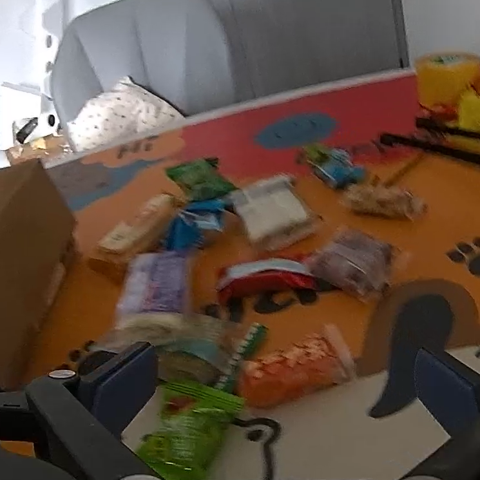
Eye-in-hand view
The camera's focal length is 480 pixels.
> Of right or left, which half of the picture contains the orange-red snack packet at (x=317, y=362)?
Right.
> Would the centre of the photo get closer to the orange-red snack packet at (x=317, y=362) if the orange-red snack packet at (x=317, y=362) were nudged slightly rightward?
No.
